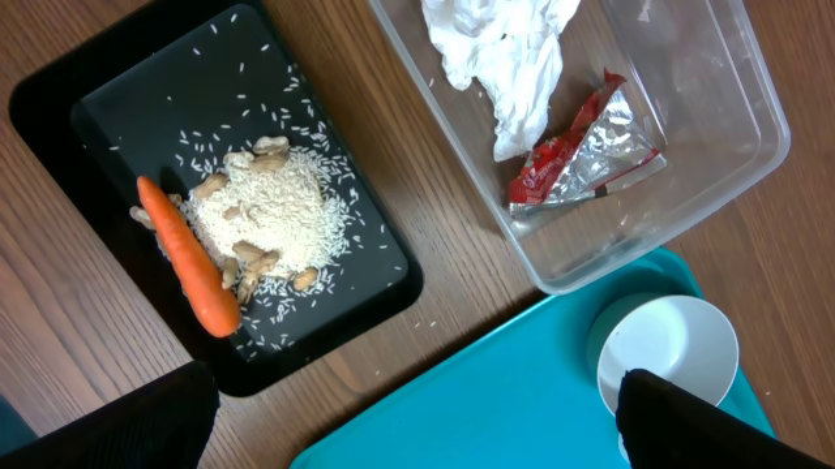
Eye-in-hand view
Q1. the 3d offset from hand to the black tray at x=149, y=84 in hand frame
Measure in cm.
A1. left: 20.2, up: 3.6, forward: 26.2

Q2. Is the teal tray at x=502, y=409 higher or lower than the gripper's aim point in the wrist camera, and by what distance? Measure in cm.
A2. down: 24.4

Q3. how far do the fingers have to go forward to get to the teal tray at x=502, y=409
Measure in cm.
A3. 20.9

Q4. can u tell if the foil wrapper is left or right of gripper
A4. right

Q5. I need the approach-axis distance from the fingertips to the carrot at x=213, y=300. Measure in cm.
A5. 19.8

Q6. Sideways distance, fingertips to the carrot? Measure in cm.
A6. left: 15.8

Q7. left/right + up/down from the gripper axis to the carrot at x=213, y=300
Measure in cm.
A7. left: 15.8, down: 11.5

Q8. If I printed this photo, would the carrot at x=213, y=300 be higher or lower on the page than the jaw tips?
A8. higher

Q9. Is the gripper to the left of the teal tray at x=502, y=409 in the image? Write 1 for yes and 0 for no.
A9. 1

